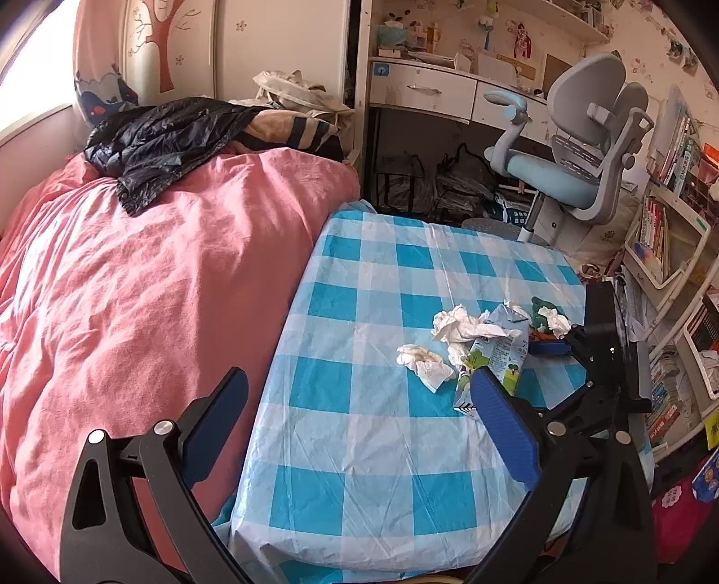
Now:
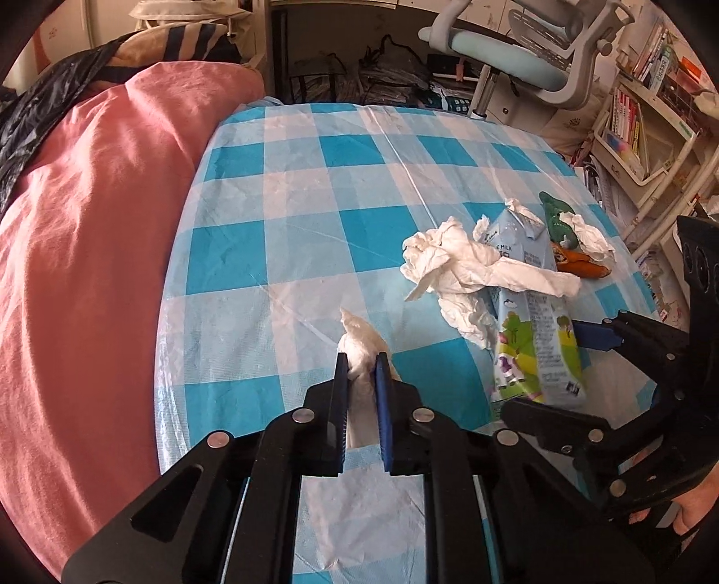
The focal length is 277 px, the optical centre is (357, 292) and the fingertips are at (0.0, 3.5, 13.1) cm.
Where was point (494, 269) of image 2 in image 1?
[478, 326]
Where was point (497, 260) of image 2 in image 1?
[480, 323]
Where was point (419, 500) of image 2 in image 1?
[409, 444]
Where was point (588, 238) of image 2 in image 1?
[553, 321]
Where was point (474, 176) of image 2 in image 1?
[491, 283]
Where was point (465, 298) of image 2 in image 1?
[462, 346]
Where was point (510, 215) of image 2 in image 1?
[501, 307]
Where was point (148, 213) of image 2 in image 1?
[285, 263]
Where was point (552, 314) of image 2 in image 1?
[507, 361]
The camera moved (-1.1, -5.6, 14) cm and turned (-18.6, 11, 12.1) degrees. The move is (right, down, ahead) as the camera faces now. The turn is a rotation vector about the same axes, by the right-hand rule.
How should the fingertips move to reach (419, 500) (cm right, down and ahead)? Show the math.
Match in image 1: (409, 444)
Lens distortion: too large to triangulate
Estimated depth ≈ 10.9 cm
Right of the camera ≈ 3.1 cm
Down from the camera ≈ 10.6 cm
Offset = (right, down, depth) - fingertips = (3.1, 10.6, 10.9) - (0.0, 3.5, 13.1) = (3.1, 7.1, -2.2) cm
Would closing now pinch that exact spot? no
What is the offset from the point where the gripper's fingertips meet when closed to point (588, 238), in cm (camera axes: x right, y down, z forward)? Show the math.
Match in image 1: (553, 321)
Lens distortion: too large to triangulate
Estimated depth ≈ 17.1 cm
Right of the camera ≈ 19.6 cm
Down from the camera ≈ -4.6 cm
Offset = (right, down, depth) - fingertips = (19.6, -4.6, 17.1) - (0.0, 3.5, 13.1) = (19.6, -8.1, 4.0) cm
Would closing now pinch that exact spot? no
